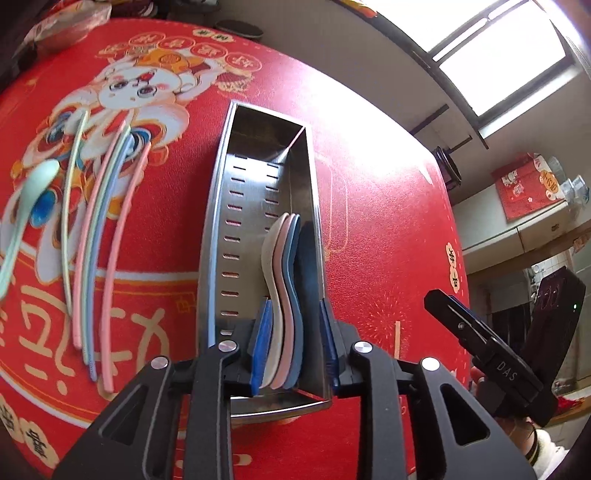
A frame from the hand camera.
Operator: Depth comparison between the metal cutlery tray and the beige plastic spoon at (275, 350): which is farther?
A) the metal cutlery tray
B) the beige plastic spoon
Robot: A) the metal cutlery tray
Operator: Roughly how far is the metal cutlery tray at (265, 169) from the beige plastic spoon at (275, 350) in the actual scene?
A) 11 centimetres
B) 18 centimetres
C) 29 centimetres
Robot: B) 18 centimetres
